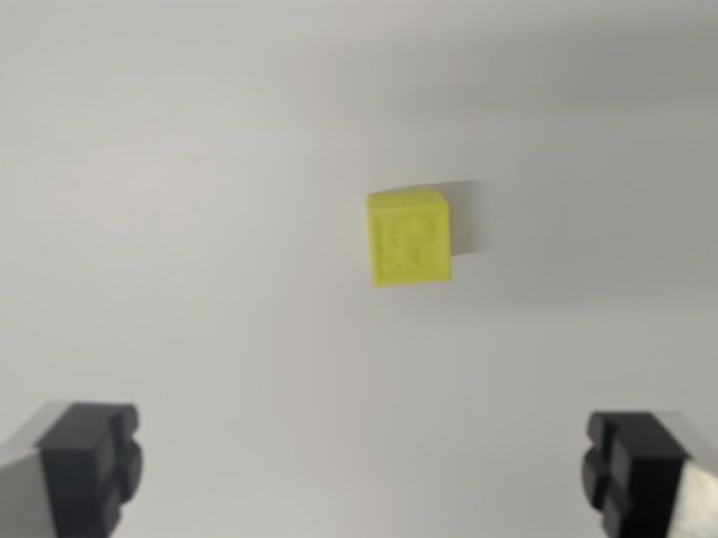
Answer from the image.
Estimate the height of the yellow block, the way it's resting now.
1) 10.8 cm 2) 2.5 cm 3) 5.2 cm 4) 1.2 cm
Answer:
3)
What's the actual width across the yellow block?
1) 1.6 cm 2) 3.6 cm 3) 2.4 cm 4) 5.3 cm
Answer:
4)
